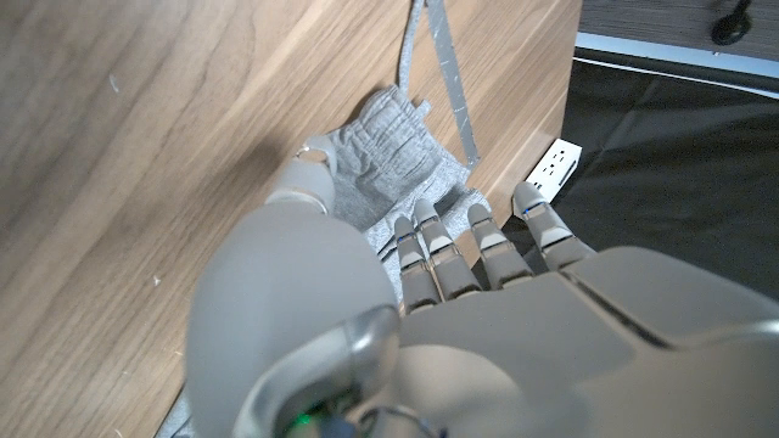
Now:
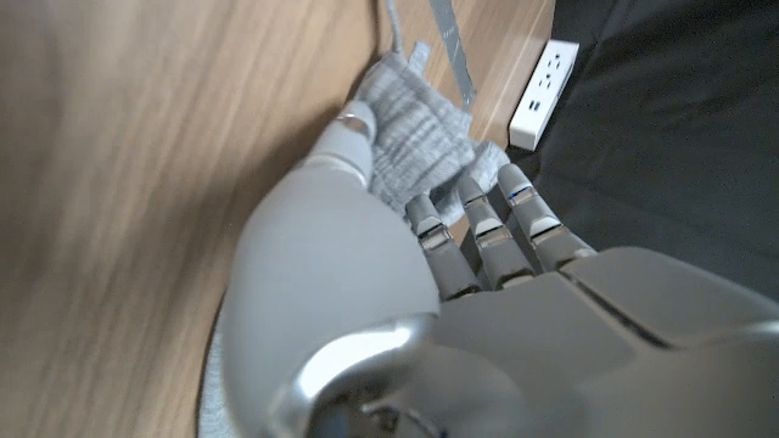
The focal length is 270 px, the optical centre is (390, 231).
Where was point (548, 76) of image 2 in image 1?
[552, 165]
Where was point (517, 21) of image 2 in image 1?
[525, 115]
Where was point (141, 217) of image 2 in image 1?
[241, 156]
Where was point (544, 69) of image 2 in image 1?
[549, 160]
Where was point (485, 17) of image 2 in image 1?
[492, 106]
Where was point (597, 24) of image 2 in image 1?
[602, 135]
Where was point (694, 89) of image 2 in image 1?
[679, 207]
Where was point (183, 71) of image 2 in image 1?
[289, 88]
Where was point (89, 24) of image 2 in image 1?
[259, 59]
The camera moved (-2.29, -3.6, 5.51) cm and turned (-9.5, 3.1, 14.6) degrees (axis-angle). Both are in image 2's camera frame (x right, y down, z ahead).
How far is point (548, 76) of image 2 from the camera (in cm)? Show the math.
Same point in image 1: (552, 165)
Lens distortion: small, but non-square pixels can throw off triangulation
Depth ≈ 42.3 cm
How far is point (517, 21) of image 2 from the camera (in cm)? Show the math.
Same point in image 1: (525, 115)
Lens distortion: small, but non-square pixels can throw off triangulation
Depth ≈ 29.5 cm
